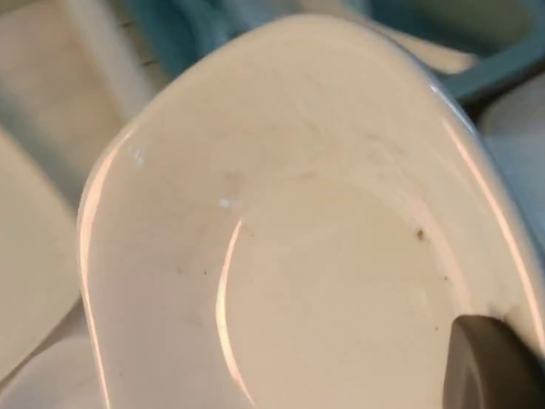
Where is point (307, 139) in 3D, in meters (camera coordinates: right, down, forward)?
(0.008, -0.015, 0.156)

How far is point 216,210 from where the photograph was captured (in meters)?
0.180

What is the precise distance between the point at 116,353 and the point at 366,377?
0.069m

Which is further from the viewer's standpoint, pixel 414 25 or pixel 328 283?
pixel 414 25

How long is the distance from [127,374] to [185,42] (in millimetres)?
346

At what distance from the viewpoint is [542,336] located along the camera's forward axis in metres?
0.101

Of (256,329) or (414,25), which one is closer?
(256,329)

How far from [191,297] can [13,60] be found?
1.301 feet

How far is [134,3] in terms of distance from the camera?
0.434m

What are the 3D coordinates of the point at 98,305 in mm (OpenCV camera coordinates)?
(-48, 28, 183)

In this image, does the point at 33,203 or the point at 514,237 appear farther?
the point at 33,203

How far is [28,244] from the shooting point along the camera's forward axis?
18.06 inches

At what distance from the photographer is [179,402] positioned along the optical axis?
18.3 cm

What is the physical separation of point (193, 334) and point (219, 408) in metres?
0.021

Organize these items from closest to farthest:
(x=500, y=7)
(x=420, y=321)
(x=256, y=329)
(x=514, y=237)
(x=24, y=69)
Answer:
1. (x=514, y=237)
2. (x=420, y=321)
3. (x=256, y=329)
4. (x=500, y=7)
5. (x=24, y=69)

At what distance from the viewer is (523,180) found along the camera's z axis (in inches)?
17.92

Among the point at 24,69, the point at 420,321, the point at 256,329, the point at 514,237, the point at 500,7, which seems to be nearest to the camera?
the point at 514,237

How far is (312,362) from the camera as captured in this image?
0.170 meters

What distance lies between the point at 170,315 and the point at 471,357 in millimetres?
104

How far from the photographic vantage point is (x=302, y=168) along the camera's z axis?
163 millimetres

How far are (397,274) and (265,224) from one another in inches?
1.52

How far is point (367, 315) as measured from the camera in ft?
0.523

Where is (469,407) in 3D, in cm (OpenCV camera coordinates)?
(2.7, 2.8, 9.3)
